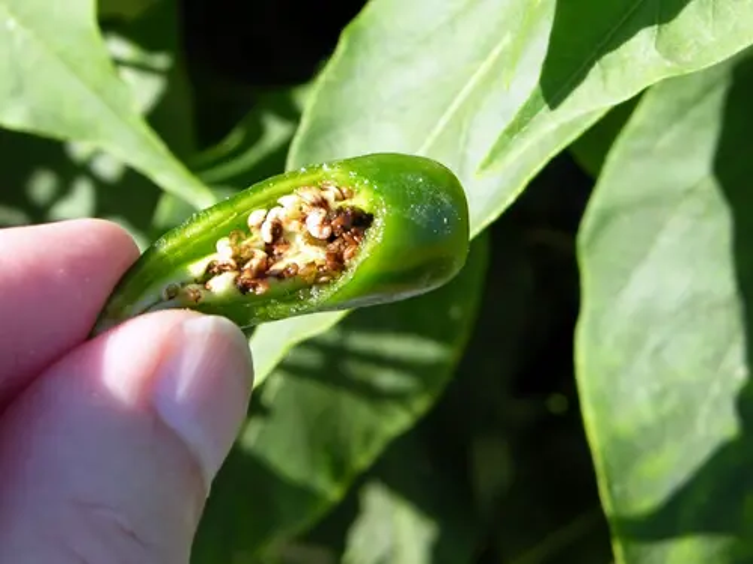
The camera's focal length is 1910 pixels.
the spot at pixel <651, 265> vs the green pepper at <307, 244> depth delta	0.042 m
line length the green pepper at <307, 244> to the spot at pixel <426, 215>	0.015 m
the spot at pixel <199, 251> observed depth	0.204 m
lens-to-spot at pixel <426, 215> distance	0.193 m
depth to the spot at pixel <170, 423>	0.200 m
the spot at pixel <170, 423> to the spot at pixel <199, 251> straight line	0.019 m
